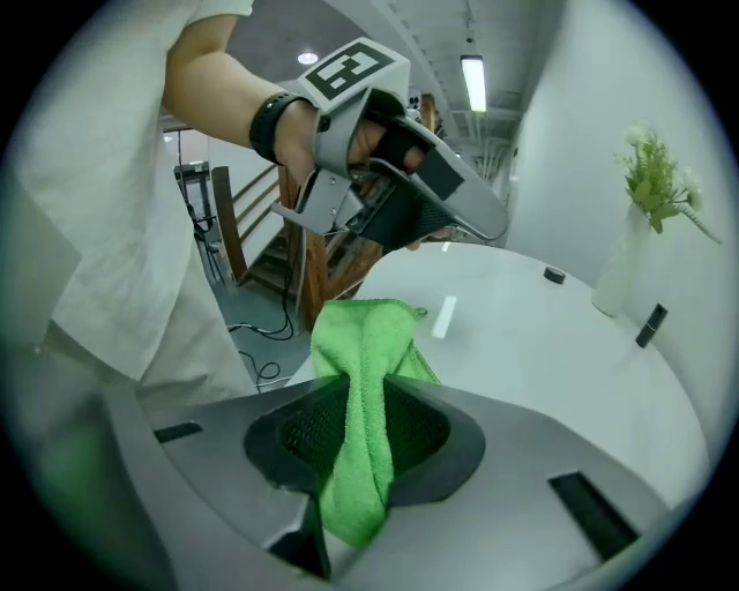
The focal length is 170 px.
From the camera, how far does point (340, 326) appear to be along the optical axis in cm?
12.8

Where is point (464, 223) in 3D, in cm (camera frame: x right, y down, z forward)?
(6.4, -4.8, 10.4)

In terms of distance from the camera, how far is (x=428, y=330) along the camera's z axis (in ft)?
0.563

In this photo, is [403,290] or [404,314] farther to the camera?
[403,290]

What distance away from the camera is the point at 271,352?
3.817 ft

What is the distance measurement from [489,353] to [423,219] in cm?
13.5

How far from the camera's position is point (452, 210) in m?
0.101

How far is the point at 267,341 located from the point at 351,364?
4.622ft

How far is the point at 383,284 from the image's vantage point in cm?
26.1

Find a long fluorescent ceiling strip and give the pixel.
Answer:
[473, 80]

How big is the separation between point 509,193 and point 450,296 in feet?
10.337

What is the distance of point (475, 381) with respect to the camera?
11.7cm

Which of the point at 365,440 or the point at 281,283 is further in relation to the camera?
the point at 281,283

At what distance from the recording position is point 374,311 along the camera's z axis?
0.126 m

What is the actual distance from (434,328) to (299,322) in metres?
1.243

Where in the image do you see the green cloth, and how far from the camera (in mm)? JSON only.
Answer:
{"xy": [367, 329], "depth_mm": 119}

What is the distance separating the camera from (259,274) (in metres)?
1.627

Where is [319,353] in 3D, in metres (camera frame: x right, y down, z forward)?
(-0.038, 0.044, 0.123)

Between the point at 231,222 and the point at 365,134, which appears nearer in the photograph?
the point at 365,134
